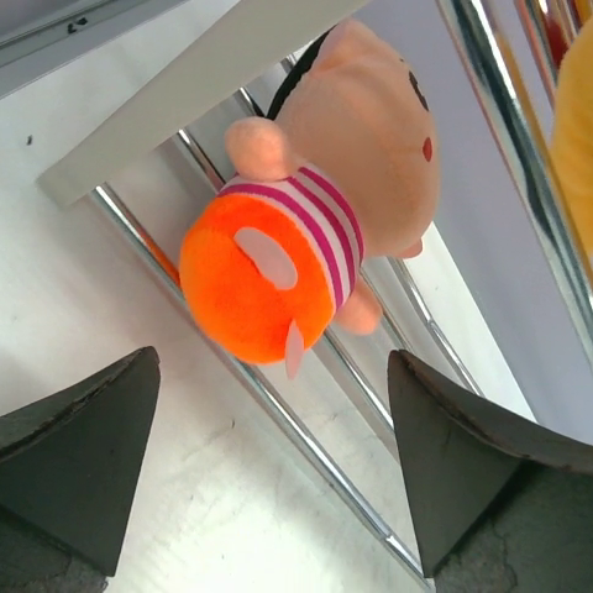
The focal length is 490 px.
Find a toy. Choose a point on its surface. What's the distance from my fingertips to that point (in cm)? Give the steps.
Where the fingertips would meet: pixel (275, 358), depth ~ 14.9 cm
Toy: pixel (334, 188), depth ~ 21.3 cm
Forward = object depth - fingertip depth = 21.3 - 14.9 = 6.4 cm
Right of the fingertips ~ 2.4 cm
Down from the fingertips ~ -6.7 cm
Straight-line distance = sqrt(forward**2 + right**2 + down**2) = sqrt(6.4**2 + 2.4**2 + (-6.7)**2) = 9.6 cm
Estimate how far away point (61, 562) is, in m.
0.087
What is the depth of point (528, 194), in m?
0.120
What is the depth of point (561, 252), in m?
0.127
